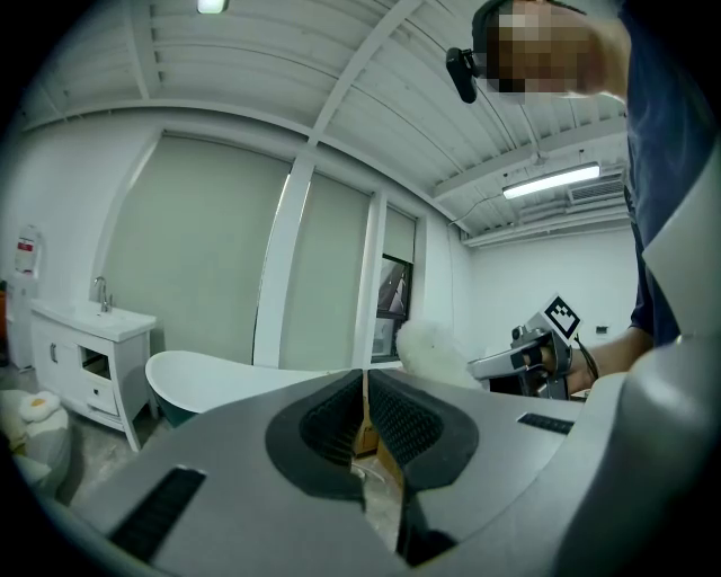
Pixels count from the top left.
What's farther from the viewpoint: the spot at (374, 346) or the spot at (477, 286)?
=> The spot at (477, 286).
What's farther from the viewpoint: the spot at (291, 371) or the spot at (409, 218)?
=> The spot at (409, 218).
What's farther from the viewpoint: the spot at (438, 273) or the spot at (336, 131)?
=> The spot at (438, 273).
